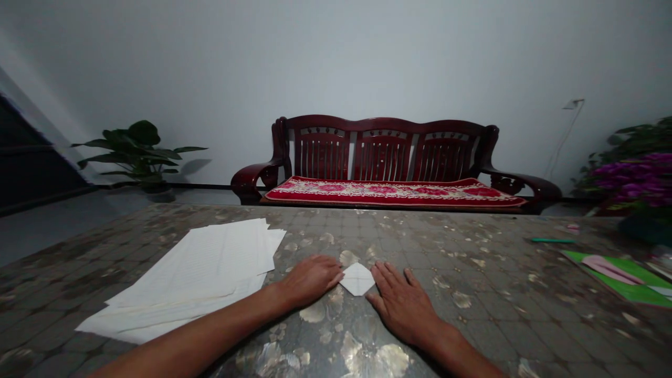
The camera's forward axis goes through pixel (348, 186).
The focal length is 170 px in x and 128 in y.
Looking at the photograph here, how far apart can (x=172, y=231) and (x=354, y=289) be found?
58.4 cm

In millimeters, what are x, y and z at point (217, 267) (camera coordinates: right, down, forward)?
(-302, 246, 380)

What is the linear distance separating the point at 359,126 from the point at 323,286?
1.29 metres

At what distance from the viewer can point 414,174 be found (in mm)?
1433

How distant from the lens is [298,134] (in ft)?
4.37

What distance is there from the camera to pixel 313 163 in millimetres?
1385

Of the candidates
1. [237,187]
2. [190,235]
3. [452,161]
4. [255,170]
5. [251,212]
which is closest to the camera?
[190,235]

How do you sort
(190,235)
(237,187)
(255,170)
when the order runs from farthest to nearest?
(255,170) > (237,187) > (190,235)

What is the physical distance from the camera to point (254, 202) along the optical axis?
3.043 ft

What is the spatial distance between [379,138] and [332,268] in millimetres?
1260

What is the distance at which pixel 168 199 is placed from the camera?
64.42 inches

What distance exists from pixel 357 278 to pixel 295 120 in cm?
141.1

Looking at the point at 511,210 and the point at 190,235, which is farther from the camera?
the point at 511,210

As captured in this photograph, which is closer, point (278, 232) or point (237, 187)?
point (278, 232)

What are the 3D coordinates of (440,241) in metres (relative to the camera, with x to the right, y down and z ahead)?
(0.278, 0.218, 0.499)

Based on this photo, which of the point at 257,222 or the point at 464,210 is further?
the point at 464,210

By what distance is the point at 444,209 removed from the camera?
917mm

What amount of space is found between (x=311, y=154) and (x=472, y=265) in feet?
4.24

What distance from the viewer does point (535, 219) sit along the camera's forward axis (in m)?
0.66

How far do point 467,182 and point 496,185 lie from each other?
19.4 cm

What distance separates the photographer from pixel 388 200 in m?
0.97

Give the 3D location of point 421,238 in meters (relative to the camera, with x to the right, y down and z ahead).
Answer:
(0.222, 0.211, 0.506)

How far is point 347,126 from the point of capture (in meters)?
1.26
